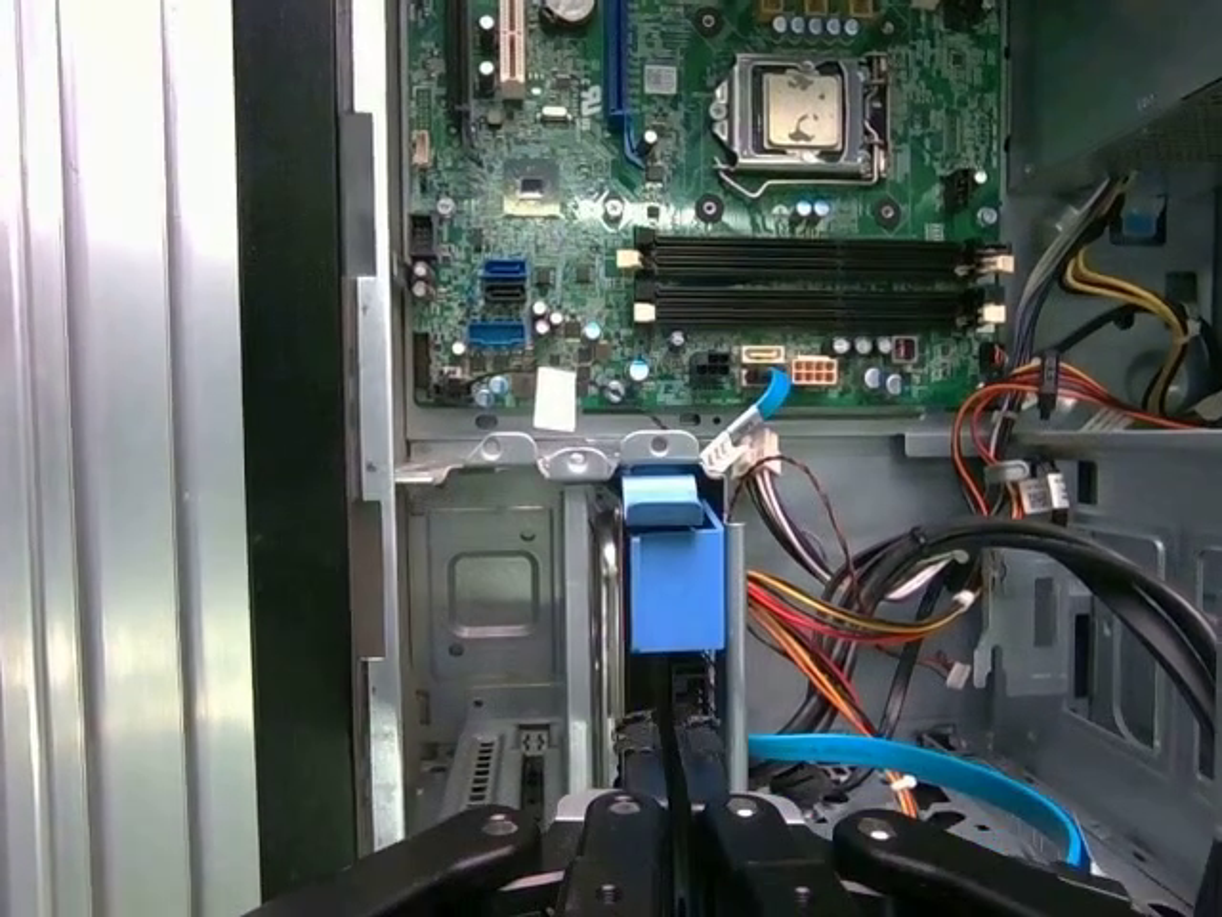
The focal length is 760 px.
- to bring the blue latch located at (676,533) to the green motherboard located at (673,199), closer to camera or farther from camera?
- Farther
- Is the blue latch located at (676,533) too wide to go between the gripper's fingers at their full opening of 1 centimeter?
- Yes
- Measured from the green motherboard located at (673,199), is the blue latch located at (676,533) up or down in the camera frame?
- Down
